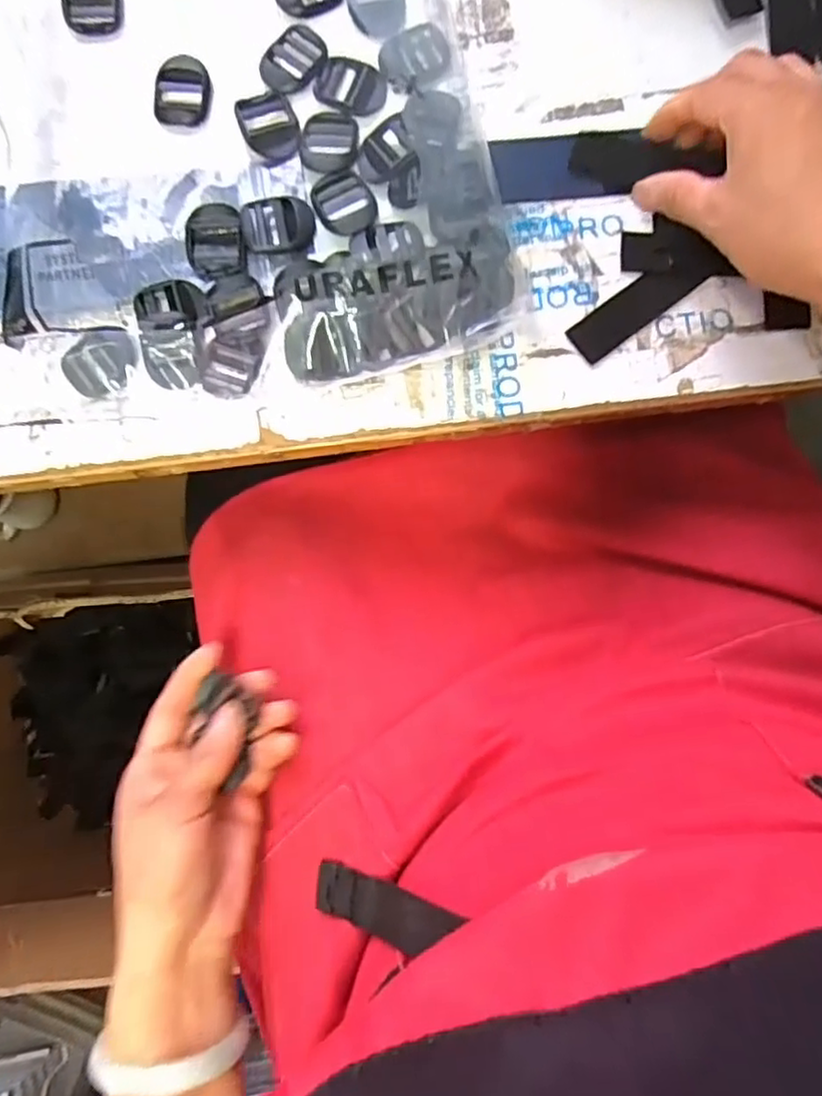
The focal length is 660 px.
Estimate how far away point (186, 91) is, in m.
0.369
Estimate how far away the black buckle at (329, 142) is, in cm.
37.0
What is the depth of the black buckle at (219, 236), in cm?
36.1
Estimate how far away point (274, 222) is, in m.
0.359
